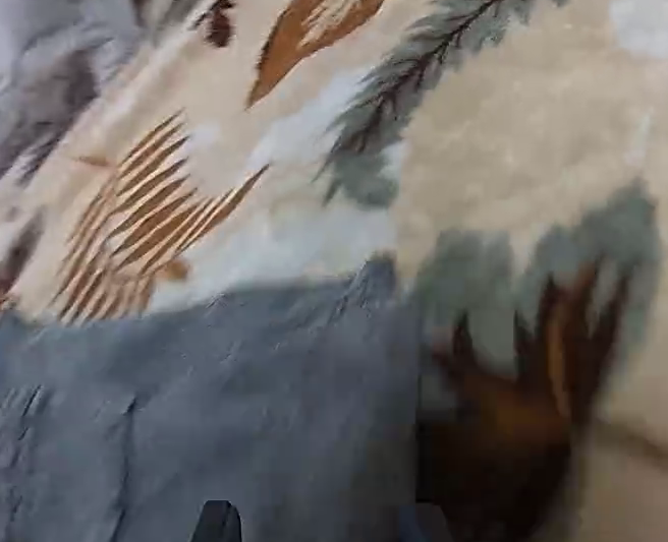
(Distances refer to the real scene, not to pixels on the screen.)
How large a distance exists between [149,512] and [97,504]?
0.077ft

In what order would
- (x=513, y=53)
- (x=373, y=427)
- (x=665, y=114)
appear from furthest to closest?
(x=513, y=53)
(x=665, y=114)
(x=373, y=427)

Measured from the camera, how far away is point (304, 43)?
305mm

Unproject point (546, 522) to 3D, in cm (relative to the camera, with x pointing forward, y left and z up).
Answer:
(12.7, -4.8, -5.5)

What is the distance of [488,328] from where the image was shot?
0.538 feet

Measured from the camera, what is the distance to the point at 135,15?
0.457 m

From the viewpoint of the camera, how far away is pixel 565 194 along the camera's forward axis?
0.172 meters

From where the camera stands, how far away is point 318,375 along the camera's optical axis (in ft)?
0.526

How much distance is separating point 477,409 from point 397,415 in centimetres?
2.5

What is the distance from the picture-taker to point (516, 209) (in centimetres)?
17.9

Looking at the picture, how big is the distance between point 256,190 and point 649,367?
0.168m

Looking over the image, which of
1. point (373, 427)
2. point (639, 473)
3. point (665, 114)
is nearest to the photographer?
point (639, 473)

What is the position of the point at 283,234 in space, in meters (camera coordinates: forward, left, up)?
(0.224, 0.018, 0.013)

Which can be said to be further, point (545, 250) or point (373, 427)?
point (545, 250)

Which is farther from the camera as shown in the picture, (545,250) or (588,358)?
(545,250)

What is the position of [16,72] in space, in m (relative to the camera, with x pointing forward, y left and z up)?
(0.406, 0.229, 0.153)

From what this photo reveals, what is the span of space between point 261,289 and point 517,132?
0.097m

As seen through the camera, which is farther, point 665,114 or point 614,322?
point 665,114

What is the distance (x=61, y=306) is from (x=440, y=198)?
222 mm

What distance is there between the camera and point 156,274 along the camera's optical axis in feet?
0.905

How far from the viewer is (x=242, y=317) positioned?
0.636ft

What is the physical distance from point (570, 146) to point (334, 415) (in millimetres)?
106

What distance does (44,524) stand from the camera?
0.180m
